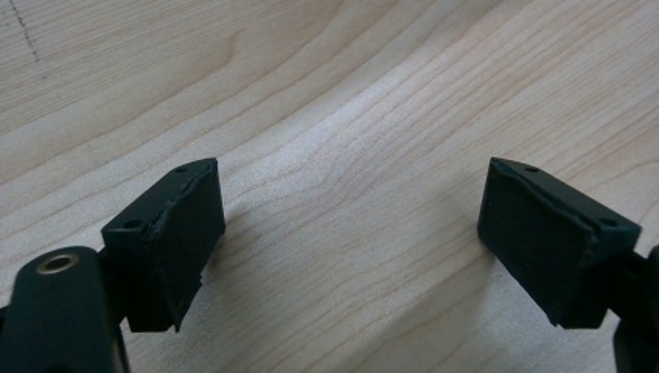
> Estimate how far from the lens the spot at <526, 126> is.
Roughly 12.1 centimetres
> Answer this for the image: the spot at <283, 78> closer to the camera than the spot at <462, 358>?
No
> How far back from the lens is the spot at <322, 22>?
Roughly 14.0 centimetres
